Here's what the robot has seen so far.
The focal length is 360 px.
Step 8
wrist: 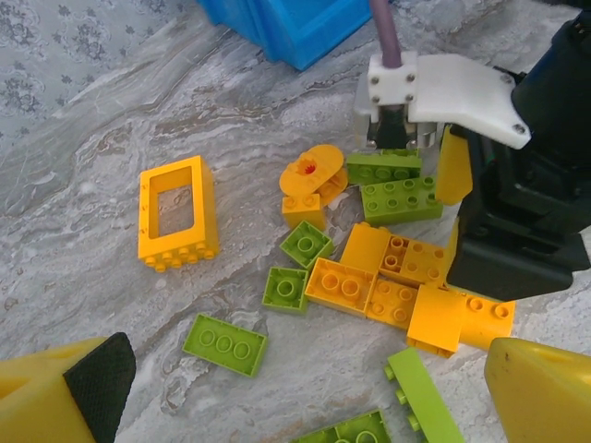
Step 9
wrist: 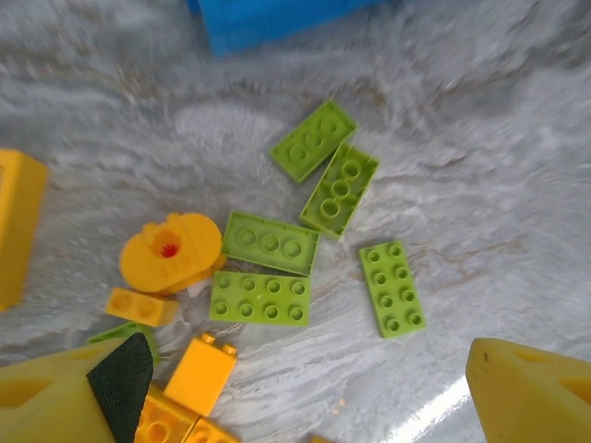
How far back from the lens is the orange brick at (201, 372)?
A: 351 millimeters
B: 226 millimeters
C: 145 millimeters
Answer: B
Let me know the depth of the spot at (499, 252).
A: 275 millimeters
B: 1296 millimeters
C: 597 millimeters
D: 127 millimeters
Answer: A
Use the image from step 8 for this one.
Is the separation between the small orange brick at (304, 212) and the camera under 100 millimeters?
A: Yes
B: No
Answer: B
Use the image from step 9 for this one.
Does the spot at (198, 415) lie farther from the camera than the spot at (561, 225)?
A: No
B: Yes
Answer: A
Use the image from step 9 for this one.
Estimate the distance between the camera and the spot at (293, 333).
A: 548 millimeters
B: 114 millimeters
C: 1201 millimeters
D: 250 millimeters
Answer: D
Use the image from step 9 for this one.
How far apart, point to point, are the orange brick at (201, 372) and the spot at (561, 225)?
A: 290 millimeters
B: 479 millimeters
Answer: A
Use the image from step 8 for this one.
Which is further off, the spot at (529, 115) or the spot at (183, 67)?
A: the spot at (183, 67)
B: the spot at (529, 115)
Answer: A
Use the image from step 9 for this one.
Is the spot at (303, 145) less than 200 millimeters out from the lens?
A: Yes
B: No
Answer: B
